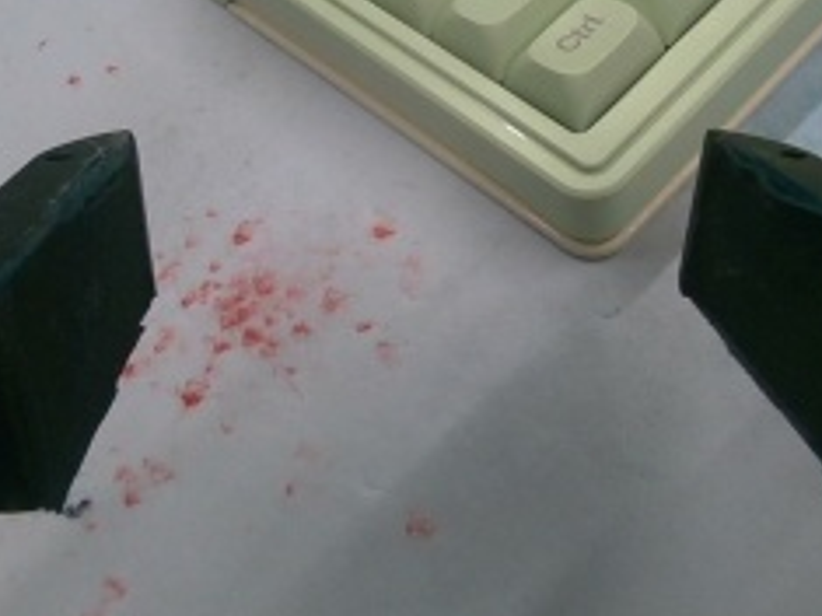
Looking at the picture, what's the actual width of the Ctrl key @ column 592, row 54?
2.2 cm
